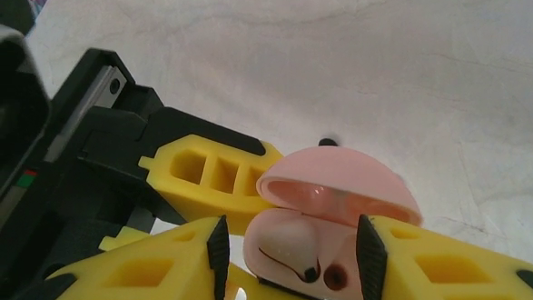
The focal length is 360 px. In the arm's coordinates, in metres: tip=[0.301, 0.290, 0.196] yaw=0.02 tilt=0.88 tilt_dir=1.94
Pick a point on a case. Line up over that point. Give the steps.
Case: pixel (350, 245)
Where the gripper would land: (306, 234)
Offset right in the image ≈ 0.011 m
Offset up in the image ≈ -0.003 m
Image right, in the arm's axes = (cos(yaw), sin(yaw)) = (cos(0.02), sin(0.02)) = (1.000, 0.020)
Image up, in the arm's axes = (-sin(yaw), cos(yaw)) = (-0.020, 1.000)
Move = offset right · image right + offset up · image up = 0.011 · (1.000, 0.020) + (-0.003) · (-0.020, 1.000) = (0.011, -0.003) m
New position = tip + move = (0.301, 0.290) + (0.011, -0.003) = (0.312, 0.287) m
Distance to move = √(0.011² + (-0.003)²) = 0.011 m
Already lined up (within 0.02 m)? 0.011 < 0.02, so yes
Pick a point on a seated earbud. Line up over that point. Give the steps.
Seated earbud: pixel (291, 240)
Where the gripper would land: (306, 234)
Offset right in the image ≈ -0.004 m
Offset up in the image ≈ -0.002 m
Image right, in the arm's axes = (cos(yaw), sin(yaw)) = (cos(0.02), sin(0.02)) = (1.000, 0.020)
Image up, in the arm's axes = (-sin(yaw), cos(yaw)) = (-0.020, 1.000)
Move = offset right · image right + offset up · image up = -0.004 · (1.000, 0.020) + (-0.002) · (-0.020, 1.000) = (-0.004, -0.002) m
New position = tip + move = (0.301, 0.290) + (-0.004, -0.002) = (0.297, 0.288) m
Distance to move = √((-0.004)² + (-0.002)²) = 0.004 m
Already lined up (within 0.02 m)? 0.004 < 0.02, so yes
